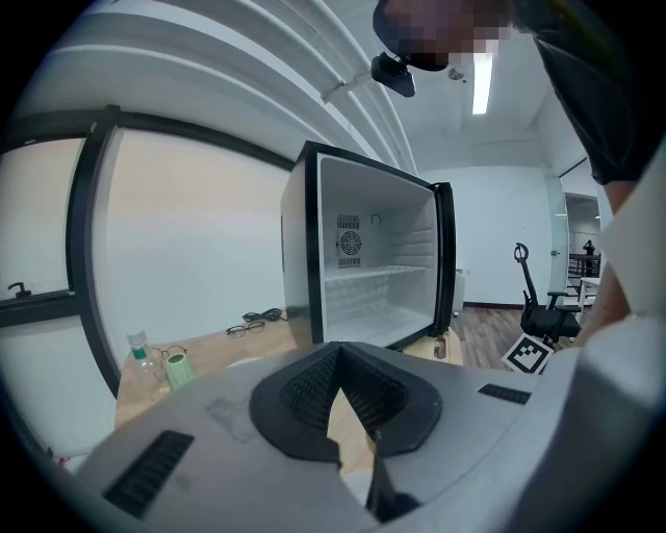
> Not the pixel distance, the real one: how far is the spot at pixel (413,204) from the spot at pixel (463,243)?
2494 mm
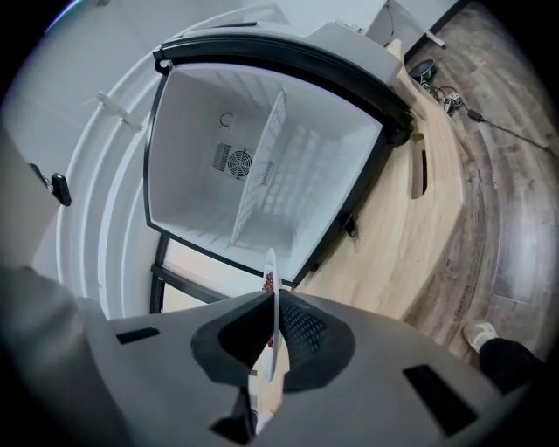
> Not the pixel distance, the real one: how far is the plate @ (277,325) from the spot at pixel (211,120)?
516 mm
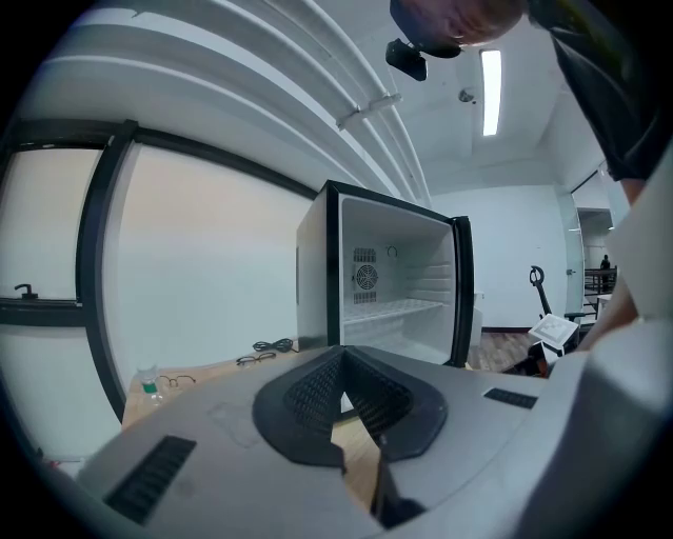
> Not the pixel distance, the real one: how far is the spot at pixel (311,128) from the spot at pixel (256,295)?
1122 mm
